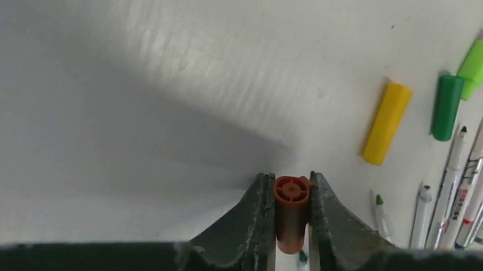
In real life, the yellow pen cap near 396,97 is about 4 cm long.
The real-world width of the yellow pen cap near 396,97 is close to 1 cm.
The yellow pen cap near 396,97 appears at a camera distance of 17 cm.
